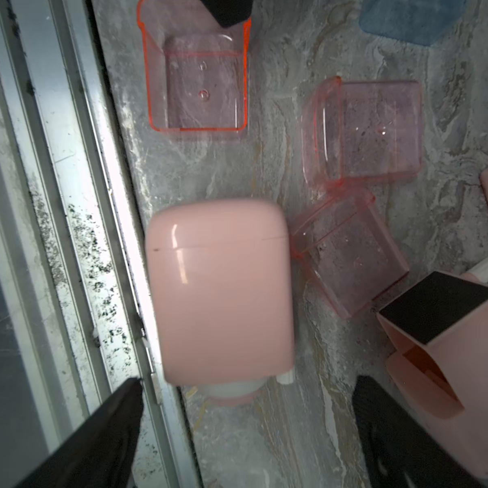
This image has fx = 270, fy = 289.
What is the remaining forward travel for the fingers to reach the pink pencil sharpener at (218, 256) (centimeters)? 2.8 centimeters
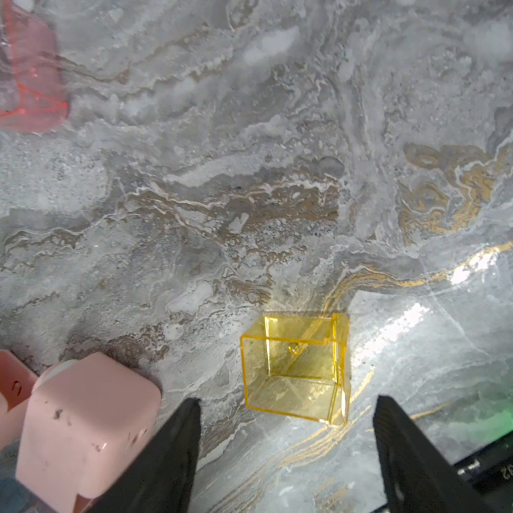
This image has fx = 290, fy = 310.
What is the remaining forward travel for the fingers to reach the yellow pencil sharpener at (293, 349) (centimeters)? 8.1 centimeters
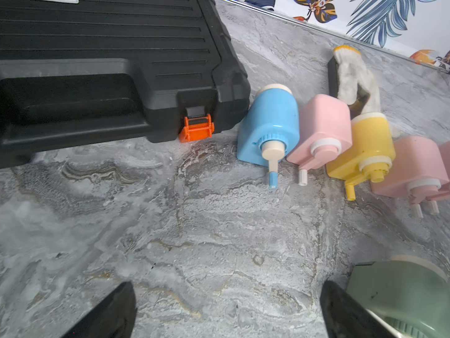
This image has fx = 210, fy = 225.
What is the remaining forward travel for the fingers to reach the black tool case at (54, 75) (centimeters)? 14.1 centimeters
